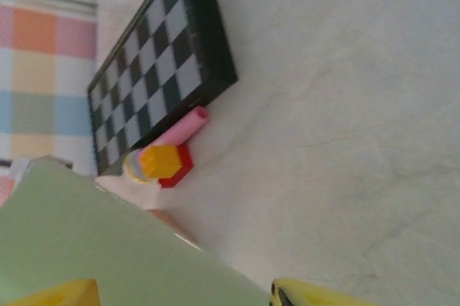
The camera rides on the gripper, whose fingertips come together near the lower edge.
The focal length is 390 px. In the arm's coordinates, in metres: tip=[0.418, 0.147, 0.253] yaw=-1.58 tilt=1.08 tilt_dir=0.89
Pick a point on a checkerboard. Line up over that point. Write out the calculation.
Checkerboard: pixel (169, 66)
Going straight down, the gripper lands: right of the image
Gap right in the image ~ -0.321 m
Gap up in the image ~ 0.191 m
Image right, in the arm's axes = (cos(yaw), sin(yaw)) = (cos(-1.58), sin(-1.58)) = (-0.009, -1.000)
Image up, in the arm's axes = (-sin(yaw), cos(yaw)) = (1.000, -0.009)
Move = gap right * image right + gap up * image up = -0.321 * (-0.009, -1.000) + 0.191 * (1.000, -0.009) = (0.194, 0.319) m
Target = tip + move = (0.418, 0.147) + (0.194, 0.319) = (0.612, 0.466) m
Distance to move = sqrt(0.194**2 + 0.319**2) = 0.373 m
Lined up before moving (within 0.02 m)? 0.373 >= 0.02, so no
